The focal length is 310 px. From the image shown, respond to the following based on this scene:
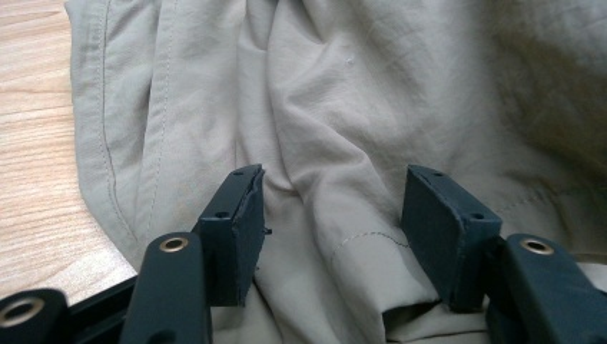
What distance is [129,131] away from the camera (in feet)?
0.391

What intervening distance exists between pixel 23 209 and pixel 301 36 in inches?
5.14

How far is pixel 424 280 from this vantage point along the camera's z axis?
0.082 metres

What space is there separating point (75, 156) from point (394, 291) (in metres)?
0.126

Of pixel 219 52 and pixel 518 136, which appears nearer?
pixel 518 136

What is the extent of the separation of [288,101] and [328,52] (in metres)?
0.034

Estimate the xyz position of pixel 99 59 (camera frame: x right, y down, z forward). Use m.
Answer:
(-0.094, -0.052, 0.143)

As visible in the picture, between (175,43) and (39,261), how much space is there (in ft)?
0.338

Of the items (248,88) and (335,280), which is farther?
(248,88)

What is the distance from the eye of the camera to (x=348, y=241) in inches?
3.47

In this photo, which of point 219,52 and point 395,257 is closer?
point 395,257

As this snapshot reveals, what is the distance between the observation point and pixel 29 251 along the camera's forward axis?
0.345ft

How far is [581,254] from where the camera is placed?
0.090m

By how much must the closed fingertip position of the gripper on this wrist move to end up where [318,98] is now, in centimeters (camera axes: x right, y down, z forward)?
(-0.4, -3.6, 0.6)

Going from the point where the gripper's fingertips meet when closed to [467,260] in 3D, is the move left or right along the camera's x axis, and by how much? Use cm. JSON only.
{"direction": "right", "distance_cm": 2.7}

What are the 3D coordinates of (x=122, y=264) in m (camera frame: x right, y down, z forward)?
(-0.060, 0.030, 0.102)

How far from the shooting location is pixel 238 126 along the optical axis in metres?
0.120

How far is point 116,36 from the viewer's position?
0.152 metres

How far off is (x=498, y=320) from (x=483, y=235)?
1.7 centimetres

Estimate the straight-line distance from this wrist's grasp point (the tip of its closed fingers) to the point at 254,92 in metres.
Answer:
0.053

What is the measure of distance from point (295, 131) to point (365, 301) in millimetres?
60

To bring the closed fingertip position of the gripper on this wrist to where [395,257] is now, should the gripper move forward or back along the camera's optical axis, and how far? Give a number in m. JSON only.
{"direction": "back", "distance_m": 0.028}

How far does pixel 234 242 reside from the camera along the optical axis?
69 mm

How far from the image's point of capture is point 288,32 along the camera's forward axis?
0.144m

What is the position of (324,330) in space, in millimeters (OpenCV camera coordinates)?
(5, 41, 81)
